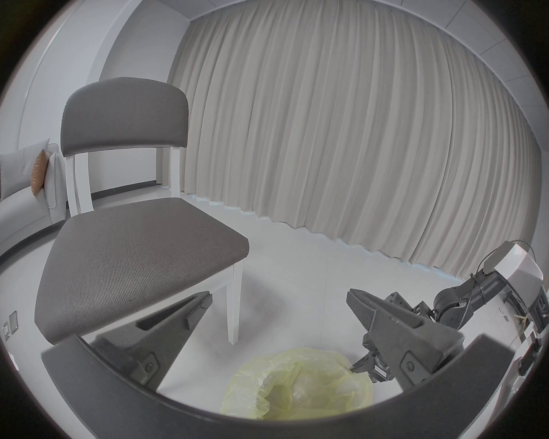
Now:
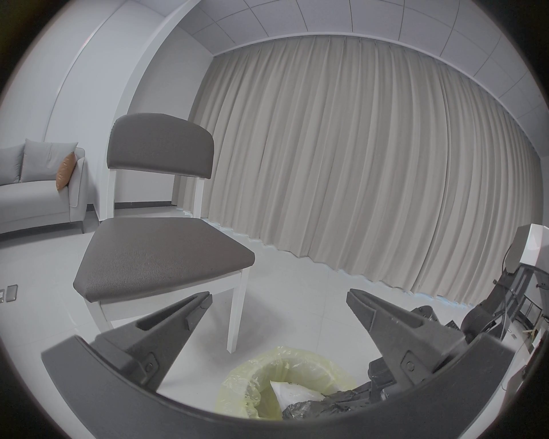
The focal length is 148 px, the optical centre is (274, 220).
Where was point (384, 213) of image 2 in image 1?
[384, 181]
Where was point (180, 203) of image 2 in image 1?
[165, 180]
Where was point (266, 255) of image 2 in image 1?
[261, 228]
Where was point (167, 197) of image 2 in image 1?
[151, 176]
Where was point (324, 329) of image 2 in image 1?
[327, 306]
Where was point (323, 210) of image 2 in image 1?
[320, 177]
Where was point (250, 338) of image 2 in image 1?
[251, 325]
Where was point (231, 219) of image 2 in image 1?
[220, 192]
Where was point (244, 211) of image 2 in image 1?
[234, 182]
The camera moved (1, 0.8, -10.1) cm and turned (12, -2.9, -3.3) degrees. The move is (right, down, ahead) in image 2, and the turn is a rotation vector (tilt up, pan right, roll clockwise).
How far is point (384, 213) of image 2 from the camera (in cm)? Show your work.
Same point in image 1: (384, 181)
Lens distortion: too large to triangulate
Depth ≈ 117.6 cm
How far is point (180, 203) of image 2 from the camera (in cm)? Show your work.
Same point in image 1: (165, 180)
Lens distortion: too large to triangulate
Depth ≈ 215.8 cm
